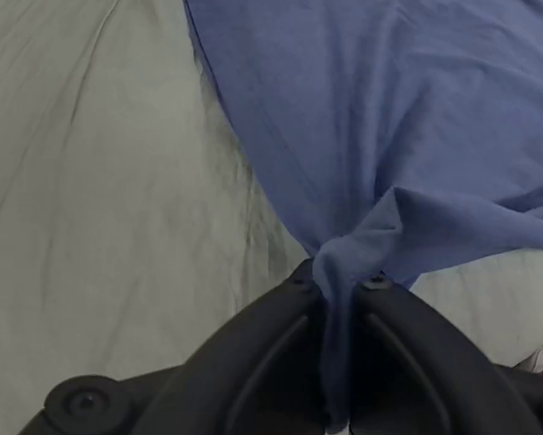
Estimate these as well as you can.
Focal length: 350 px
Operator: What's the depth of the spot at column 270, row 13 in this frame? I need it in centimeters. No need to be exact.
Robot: ~25 centimeters.
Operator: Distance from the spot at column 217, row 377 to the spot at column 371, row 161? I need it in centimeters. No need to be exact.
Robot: ~17 centimeters.
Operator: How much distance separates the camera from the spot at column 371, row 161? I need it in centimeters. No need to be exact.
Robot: ~20 centimeters.
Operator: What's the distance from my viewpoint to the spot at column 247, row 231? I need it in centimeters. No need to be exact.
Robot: ~20 centimeters.
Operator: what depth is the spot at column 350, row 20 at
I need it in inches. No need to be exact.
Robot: ~10 inches.
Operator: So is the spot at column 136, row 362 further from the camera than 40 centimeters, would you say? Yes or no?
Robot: No.
